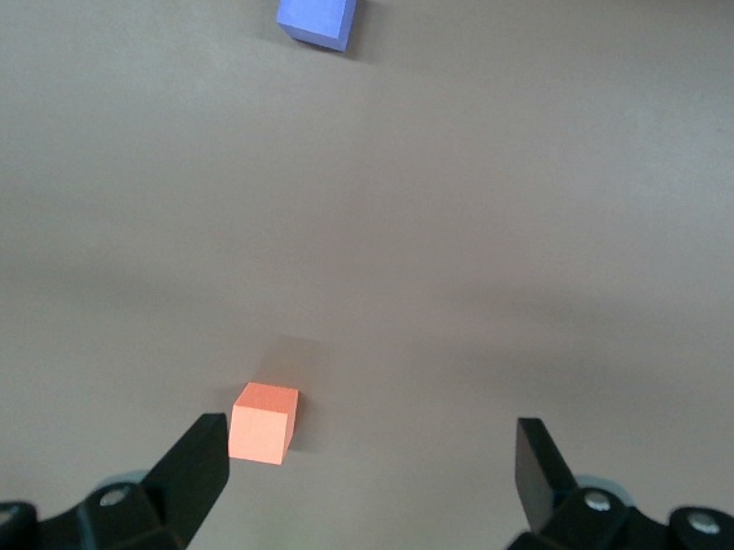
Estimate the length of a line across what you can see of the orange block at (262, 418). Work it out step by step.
Real size ≈ 8.2 cm
Opposite edges: (256, 461), (268, 386)
Size in pixels = √((268 - 256)² + (461 - 386)²) = 76 px
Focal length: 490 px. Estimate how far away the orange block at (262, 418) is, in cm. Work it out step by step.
Distance = focal length × real size / size in pixels = 490 × 8.2 / 76 = 52.9 cm
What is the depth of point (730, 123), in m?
0.541
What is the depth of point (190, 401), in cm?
58.9
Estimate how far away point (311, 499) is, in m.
0.618
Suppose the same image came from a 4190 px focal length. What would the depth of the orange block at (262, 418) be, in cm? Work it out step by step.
Distance = focal length × real size / size in pixels = 4190 × 8.2 / 76 = 452.1 cm
